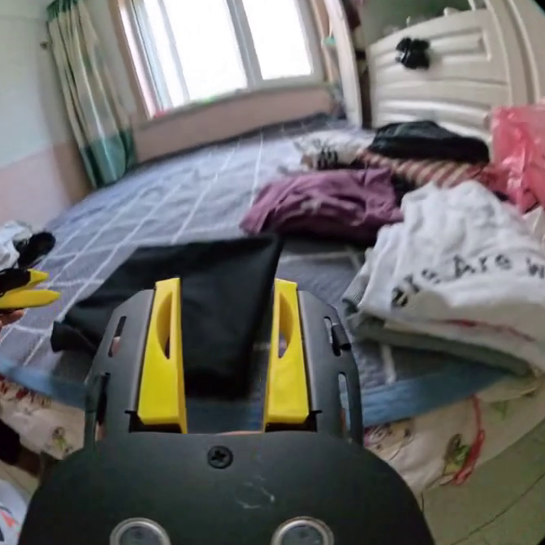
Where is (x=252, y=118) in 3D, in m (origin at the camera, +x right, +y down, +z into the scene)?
(-0.136, -1.356, 1.773)

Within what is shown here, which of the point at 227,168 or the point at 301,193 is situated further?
the point at 227,168

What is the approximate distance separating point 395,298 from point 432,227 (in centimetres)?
11.6

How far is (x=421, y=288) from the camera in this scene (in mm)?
192

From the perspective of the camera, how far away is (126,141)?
167.9 centimetres

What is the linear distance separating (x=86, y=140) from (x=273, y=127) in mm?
1718

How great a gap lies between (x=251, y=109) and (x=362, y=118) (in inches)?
38.77

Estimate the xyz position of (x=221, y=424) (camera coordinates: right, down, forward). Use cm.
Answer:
(-4.5, 14.7, 18.8)

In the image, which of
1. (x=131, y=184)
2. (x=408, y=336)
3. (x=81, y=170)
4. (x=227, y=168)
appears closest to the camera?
(x=408, y=336)

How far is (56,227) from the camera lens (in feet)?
3.19

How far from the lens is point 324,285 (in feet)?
1.11

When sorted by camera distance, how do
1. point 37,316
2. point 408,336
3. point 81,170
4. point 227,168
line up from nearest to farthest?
point 408,336, point 37,316, point 227,168, point 81,170

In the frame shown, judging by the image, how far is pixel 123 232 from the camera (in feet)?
2.10

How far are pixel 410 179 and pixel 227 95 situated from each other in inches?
74.64

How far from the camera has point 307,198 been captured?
417 millimetres

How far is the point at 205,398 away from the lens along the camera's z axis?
208 mm

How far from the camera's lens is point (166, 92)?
1725 mm

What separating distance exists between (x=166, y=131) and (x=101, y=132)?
1.995ft

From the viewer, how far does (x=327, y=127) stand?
1590 mm

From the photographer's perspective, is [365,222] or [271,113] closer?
[365,222]

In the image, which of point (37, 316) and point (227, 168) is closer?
point (37, 316)

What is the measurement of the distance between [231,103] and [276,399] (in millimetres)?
2238

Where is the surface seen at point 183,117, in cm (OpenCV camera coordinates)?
(-74.1, -141.2, 169.1)
